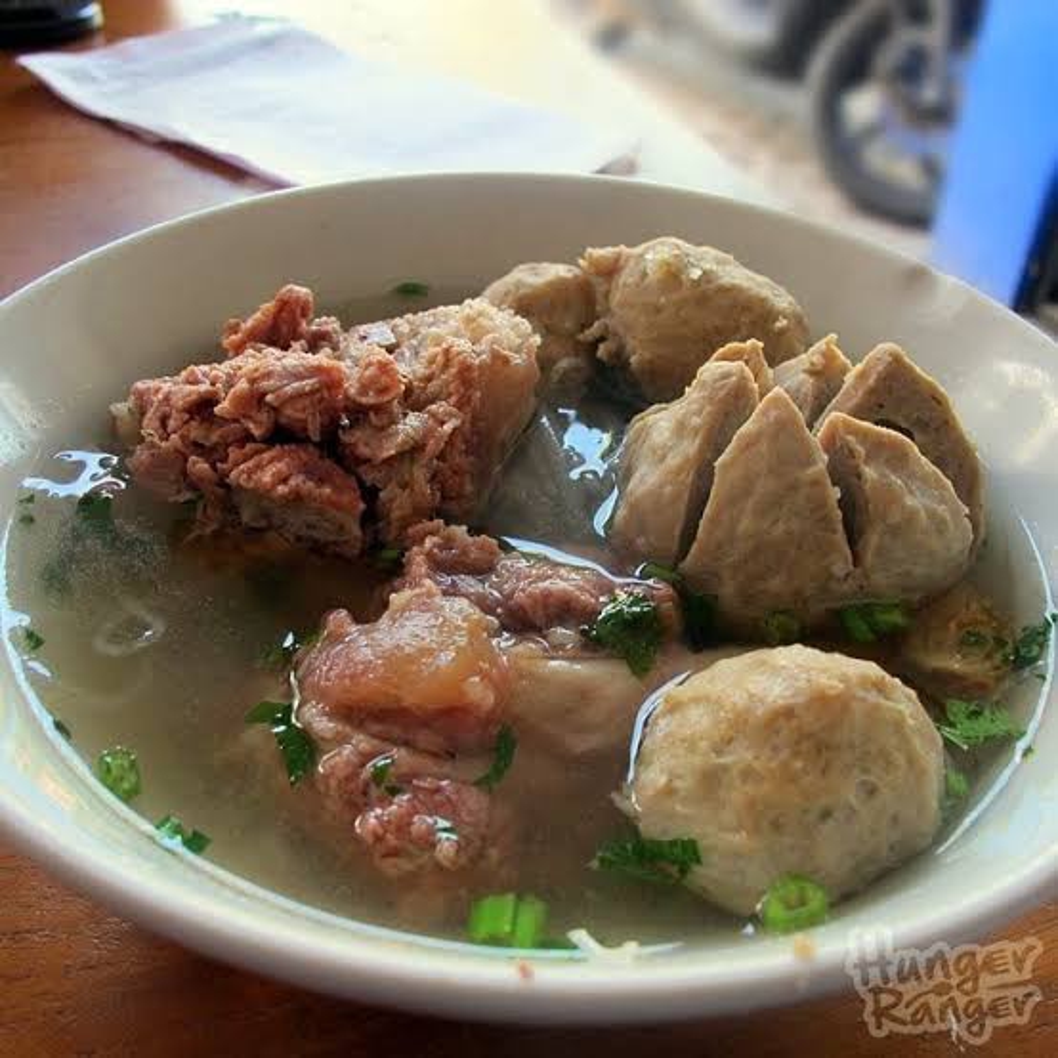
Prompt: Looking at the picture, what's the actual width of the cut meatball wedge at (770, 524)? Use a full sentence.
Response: The real-world width of the cut meatball wedge at (770, 524) is close to 0.9 inches.

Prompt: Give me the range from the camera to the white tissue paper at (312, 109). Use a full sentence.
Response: The estimated depth of the white tissue paper at (312, 109) from the camera is 18.6 inches.

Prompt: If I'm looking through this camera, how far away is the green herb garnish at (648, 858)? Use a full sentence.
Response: The z-distance from the camera to the green herb garnish at (648, 858) is 10.5 inches.

